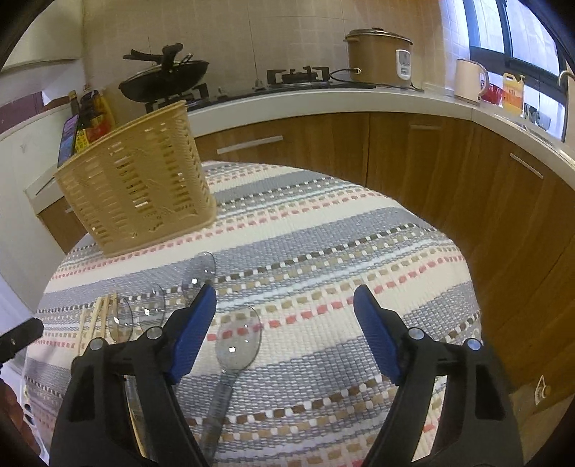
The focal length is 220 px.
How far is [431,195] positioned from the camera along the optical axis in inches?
26.85

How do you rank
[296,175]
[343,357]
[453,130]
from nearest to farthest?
[343,357]
[296,175]
[453,130]

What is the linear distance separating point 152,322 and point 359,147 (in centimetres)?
55.0

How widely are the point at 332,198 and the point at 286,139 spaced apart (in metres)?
0.253

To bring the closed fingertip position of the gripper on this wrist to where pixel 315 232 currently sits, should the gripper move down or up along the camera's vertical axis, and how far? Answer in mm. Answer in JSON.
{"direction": "up", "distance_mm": 38}

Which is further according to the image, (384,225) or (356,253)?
(384,225)

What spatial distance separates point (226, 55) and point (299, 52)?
12.64 inches

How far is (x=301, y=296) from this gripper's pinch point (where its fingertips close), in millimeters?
49

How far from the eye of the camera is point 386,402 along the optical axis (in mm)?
103

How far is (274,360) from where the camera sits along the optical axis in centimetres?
13.8

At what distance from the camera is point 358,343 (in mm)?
139

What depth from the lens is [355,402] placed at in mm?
108

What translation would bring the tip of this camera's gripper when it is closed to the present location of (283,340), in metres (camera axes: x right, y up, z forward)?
(-0.003, -0.042, 0.020)

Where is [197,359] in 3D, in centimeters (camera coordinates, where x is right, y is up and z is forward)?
(-6.8, -9.6, 14.0)

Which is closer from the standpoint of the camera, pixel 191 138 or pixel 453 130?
pixel 191 138

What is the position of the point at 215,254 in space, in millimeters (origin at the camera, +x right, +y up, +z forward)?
(-73, -22, 219)

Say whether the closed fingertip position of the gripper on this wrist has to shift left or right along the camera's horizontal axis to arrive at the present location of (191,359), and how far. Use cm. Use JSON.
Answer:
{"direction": "left", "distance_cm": 3.9}

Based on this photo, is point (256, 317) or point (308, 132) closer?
point (256, 317)

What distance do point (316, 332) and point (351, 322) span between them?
0.028 meters

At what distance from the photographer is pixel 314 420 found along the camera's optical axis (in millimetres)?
102

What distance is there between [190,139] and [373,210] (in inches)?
8.62

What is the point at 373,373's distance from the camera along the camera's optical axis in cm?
12.1

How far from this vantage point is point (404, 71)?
1.817 ft

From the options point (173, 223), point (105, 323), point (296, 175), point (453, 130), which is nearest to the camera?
point (105, 323)

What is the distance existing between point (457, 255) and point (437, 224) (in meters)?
0.779

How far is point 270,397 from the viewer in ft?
0.386

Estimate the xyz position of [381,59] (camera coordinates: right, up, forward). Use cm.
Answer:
(33.7, 61.8, 54.6)
